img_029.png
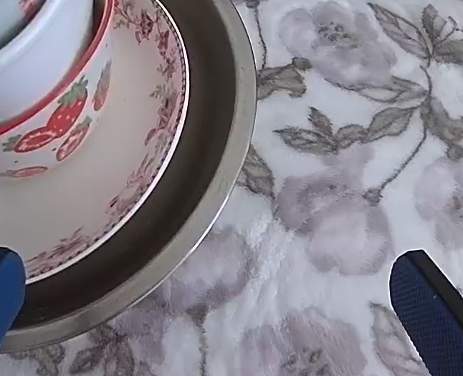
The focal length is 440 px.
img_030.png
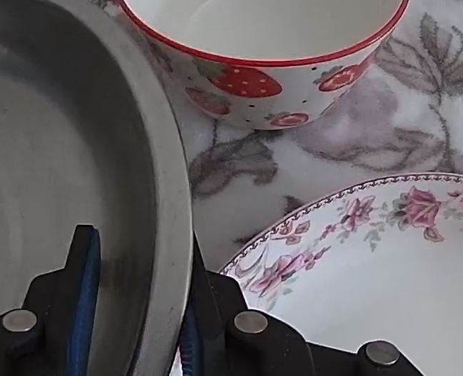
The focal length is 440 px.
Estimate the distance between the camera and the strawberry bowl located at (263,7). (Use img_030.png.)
I'd say 21 centimeters.
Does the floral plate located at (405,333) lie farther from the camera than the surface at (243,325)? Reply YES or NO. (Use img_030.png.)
YES
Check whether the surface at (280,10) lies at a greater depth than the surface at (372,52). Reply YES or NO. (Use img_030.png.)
YES
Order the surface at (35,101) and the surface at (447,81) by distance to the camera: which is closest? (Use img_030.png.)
The closer one is the surface at (35,101).
